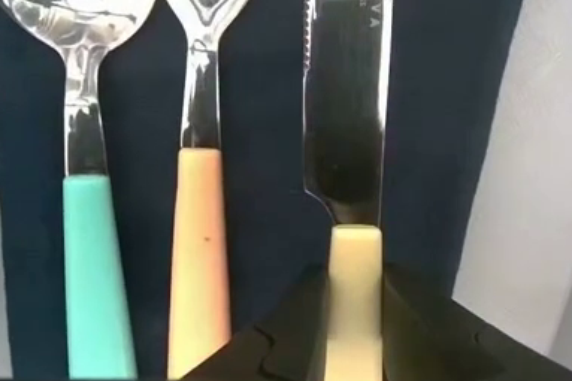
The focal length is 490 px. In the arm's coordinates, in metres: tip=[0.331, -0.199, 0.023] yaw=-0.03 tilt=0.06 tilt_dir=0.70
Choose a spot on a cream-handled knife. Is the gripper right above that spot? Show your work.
Cream-handled knife: at (347, 91)
Spot straight below the gripper: (349, 278)
Error right in the image ≈ 0.000 m
Error up in the image ≈ 0.040 m
Image right, in the arm's axes = (cos(yaw), sin(yaw)) = (cos(-0.03), sin(-0.03)) = (1.000, -0.030)
Image up, in the arm's axes = (-sin(yaw), cos(yaw)) = (0.030, 1.000)
Move = error right × image right + error up × image up = 0.000 × (1.000, -0.030) + 0.040 × (0.030, 1.000) = (0.001, 0.040) m
New position = tip + move = (0.331, -0.199) + (0.001, 0.040) = (0.332, -0.159) m
Distance to move = √(0.001² + 0.040²) = 0.040 m
Lined up (within 0.02 m)? 0.040 ≥ 0.02, so no
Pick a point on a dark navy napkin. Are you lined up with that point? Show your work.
Dark navy napkin: at (265, 121)
Spot straight below the gripper: (349, 278)
Error right in the image ≈ -0.018 m
Error up in the image ≈ 0.032 m
Image right, in the arm's axes = (cos(yaw), sin(yaw)) = (cos(-0.03), sin(-0.03)) = (1.000, -0.030)
Image up, in the arm's axes = (-sin(yaw), cos(yaw)) = (0.030, 1.000)
Move = error right × image right + error up × image up = -0.018 × (1.000, -0.030) + 0.032 × (0.030, 1.000) = (-0.017, 0.033) m
New position = tip + move = (0.331, -0.199) + (-0.017, 0.033) = (0.314, -0.166) m
Distance to move = √((-0.017)² + 0.033²) = 0.037 m
Lined up (within 0.02 m)? 0.037 ≥ 0.02, so no
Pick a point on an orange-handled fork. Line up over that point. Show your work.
Orange-handled fork: at (200, 245)
Spot straight below the gripper: (349, 278)
Error right in the image ≈ -0.033 m
Error up in the image ≈ 0.005 m
Image right, in the arm's axes = (cos(yaw), sin(yaw)) = (cos(-0.03), sin(-0.03)) = (1.000, -0.030)
Image up, in the arm's axes = (-sin(yaw), cos(yaw)) = (0.030, 1.000)
Move = error right × image right + error up × image up = -0.033 × (1.000, -0.030) + 0.005 × (0.030, 1.000) = (-0.033, 0.006) m
New position = tip + move = (0.331, -0.199) + (-0.033, 0.006) = (0.298, -0.193) m
Distance to move = √((-0.033)² + 0.006²) = 0.034 m
Lined up to begin with (within 0.02 m)? 0.034 ≥ 0.02, so no
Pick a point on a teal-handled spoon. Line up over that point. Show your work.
Teal-handled spoon: at (96, 262)
Spot straight below the gripper: (349, 278)
Error right in the image ≈ -0.059 m
Error up in the image ≈ 0.001 m
Image right, in the arm's axes = (cos(yaw), sin(yaw)) = (cos(-0.03), sin(-0.03)) = (1.000, -0.030)
Image up, in the arm's axes = (-sin(yaw), cos(yaw)) = (0.030, 1.000)
Move = error right × image right + error up × image up = -0.059 × (1.000, -0.030) + 0.001 × (0.030, 1.000) = (-0.059, 0.003) m
New position = tip + move = (0.331, -0.199) + (-0.059, 0.003) = (0.272, -0.196) m
Distance to move = √((-0.059)² + 0.003²) = 0.059 m
Lined up to begin with (within 0.02 m)? 0.059 ≥ 0.02, so no
